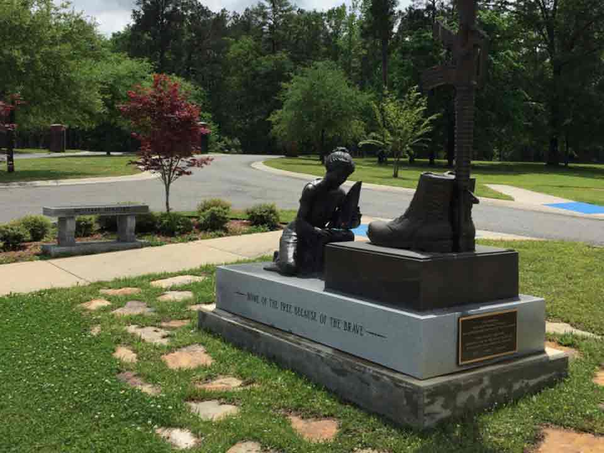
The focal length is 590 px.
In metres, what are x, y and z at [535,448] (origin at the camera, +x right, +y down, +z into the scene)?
(1.40, 1.33, 3.53)

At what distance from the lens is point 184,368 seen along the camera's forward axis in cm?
484

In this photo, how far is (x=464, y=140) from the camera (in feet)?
13.8

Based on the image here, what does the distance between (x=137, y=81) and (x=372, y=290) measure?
43219 mm

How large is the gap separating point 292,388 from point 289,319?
0.78 meters

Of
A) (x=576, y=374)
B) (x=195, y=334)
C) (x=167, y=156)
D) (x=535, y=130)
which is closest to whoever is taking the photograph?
(x=576, y=374)

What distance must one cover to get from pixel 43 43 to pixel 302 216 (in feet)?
77.6

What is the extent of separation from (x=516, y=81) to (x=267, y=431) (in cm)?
4587

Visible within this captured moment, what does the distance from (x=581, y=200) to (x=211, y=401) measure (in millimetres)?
20107

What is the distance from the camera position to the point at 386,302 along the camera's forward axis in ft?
13.9

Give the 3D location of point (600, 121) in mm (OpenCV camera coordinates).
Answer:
(23874, -8428, 47188)

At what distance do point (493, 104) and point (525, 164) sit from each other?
39.8ft

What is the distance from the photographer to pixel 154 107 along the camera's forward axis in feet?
42.5

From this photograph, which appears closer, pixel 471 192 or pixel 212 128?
pixel 471 192

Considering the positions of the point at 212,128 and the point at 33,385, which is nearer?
the point at 33,385

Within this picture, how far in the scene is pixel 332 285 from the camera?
4.81 metres

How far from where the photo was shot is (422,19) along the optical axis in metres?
50.4

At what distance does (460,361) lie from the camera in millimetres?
4051

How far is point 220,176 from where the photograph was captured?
27391 mm

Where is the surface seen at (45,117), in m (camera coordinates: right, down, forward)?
(-12.05, -5.13, 27.73)

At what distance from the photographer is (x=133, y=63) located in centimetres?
4525

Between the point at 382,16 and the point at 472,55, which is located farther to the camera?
the point at 382,16

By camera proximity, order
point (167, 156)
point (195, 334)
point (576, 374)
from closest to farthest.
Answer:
point (576, 374), point (195, 334), point (167, 156)
